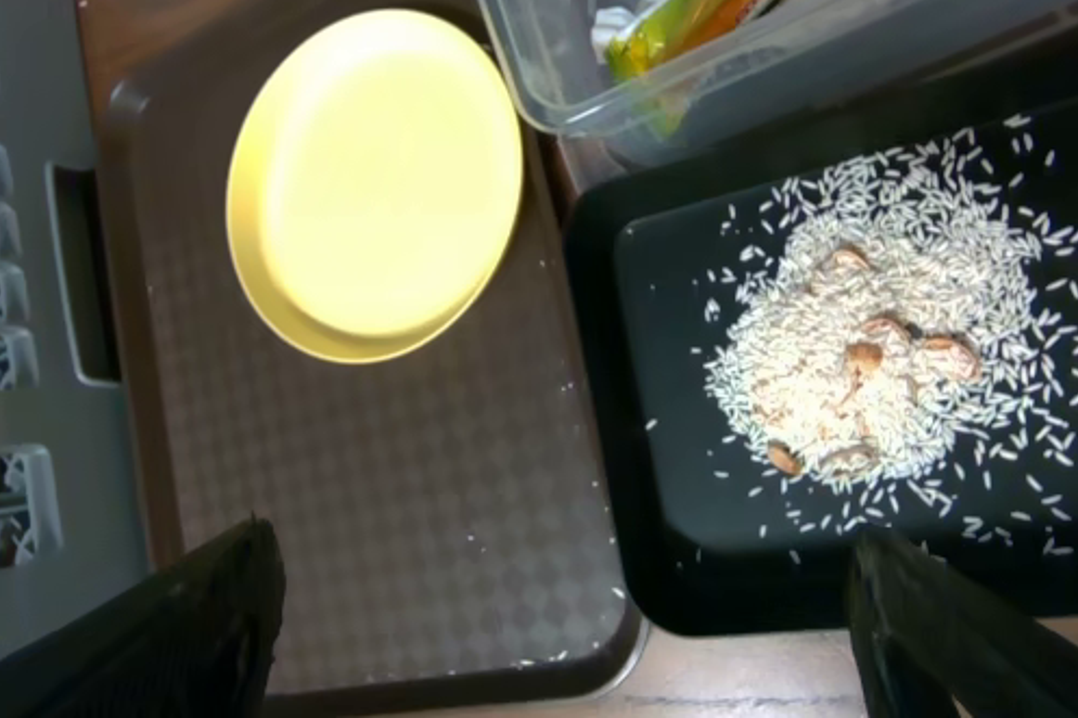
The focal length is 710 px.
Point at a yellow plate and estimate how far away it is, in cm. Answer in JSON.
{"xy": [376, 168], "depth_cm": 38.3}
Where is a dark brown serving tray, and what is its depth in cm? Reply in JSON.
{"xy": [415, 460], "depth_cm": 36.6}
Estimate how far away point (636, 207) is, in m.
0.319
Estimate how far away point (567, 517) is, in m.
0.332
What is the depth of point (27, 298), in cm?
41.3
